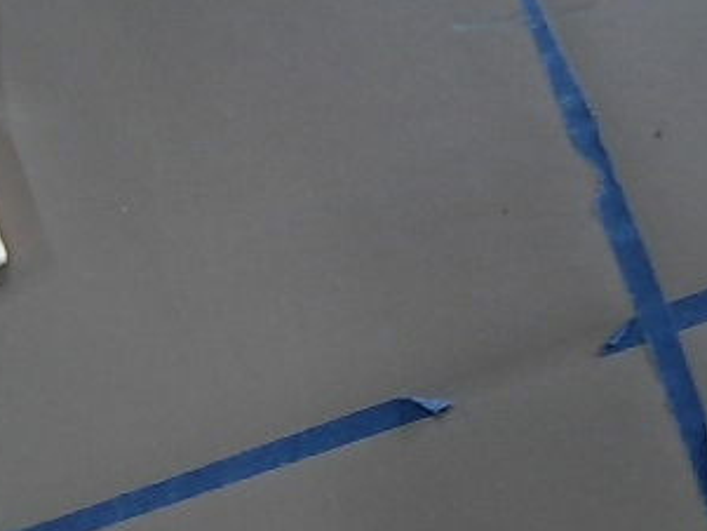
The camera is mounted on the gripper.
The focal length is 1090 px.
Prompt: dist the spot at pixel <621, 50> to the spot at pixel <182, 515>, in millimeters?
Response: 228 mm

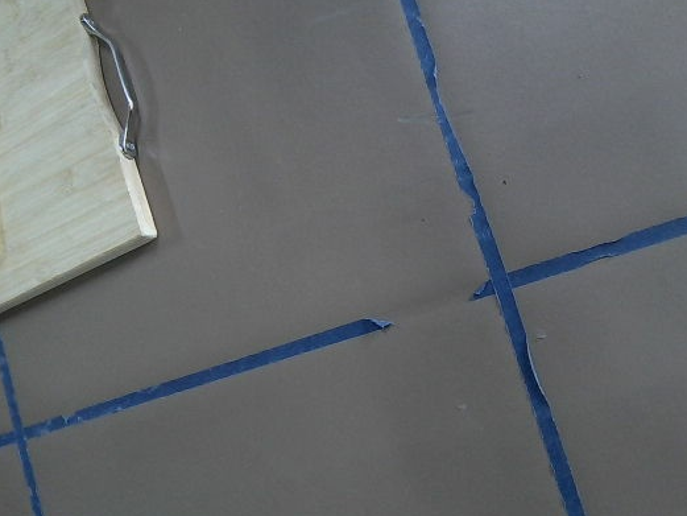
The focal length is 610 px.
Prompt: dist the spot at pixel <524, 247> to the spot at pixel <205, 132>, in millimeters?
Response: 236 mm

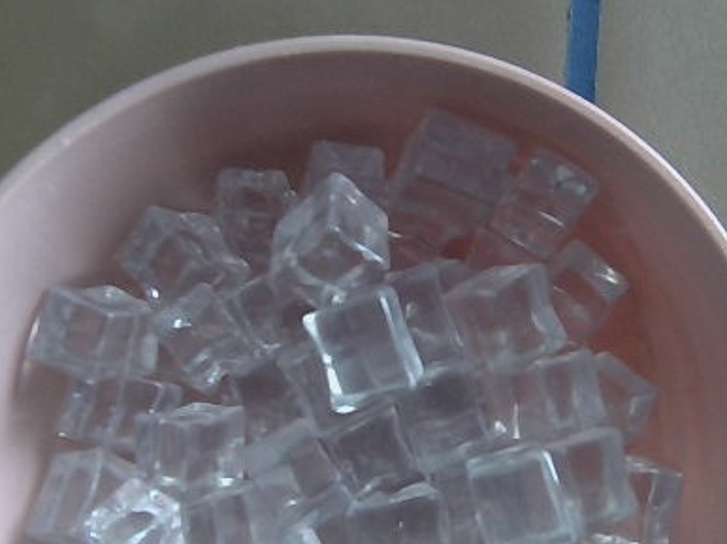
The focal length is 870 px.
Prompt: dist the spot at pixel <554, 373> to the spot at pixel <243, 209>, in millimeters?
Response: 94 mm

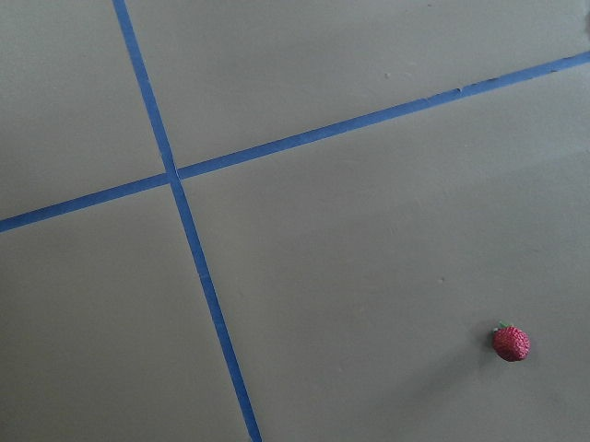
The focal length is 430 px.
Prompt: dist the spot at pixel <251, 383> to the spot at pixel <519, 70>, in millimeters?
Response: 372 mm

